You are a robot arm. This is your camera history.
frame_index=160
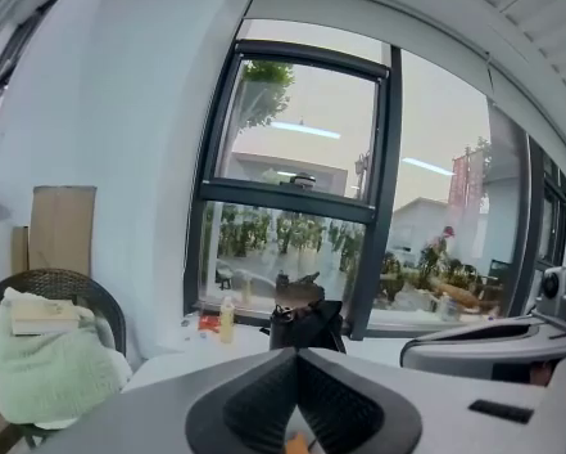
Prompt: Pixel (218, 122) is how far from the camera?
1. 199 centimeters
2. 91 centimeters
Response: 2. 91 centimeters

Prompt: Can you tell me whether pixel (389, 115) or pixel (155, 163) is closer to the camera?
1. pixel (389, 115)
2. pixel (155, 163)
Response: 2. pixel (155, 163)

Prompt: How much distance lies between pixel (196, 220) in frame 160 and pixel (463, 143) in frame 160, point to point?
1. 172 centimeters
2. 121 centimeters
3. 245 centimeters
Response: 1. 172 centimeters

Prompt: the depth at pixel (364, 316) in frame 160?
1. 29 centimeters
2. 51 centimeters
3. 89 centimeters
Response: 3. 89 centimeters

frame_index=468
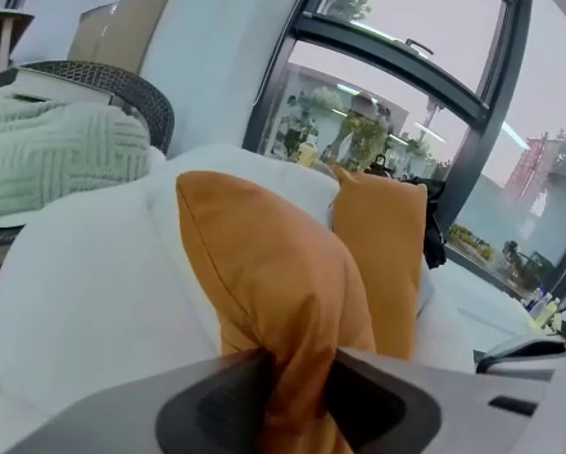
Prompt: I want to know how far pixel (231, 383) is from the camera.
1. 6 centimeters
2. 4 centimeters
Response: 1. 6 centimeters

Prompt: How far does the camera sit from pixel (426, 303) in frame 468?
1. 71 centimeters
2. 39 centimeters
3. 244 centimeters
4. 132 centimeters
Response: 2. 39 centimeters

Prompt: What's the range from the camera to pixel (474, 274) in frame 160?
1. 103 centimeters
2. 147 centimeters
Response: 1. 103 centimeters

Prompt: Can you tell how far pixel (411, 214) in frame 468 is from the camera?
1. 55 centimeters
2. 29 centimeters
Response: 2. 29 centimeters

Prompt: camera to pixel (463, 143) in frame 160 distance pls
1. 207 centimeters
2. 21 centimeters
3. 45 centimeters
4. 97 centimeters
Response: 4. 97 centimeters

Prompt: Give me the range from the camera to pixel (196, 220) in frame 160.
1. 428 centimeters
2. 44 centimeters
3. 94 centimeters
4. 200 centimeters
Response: 3. 94 centimeters

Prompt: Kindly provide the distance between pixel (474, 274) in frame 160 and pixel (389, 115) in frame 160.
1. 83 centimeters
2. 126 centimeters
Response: 2. 126 centimeters

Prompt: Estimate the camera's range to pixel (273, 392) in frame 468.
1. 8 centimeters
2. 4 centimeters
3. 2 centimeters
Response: 1. 8 centimeters

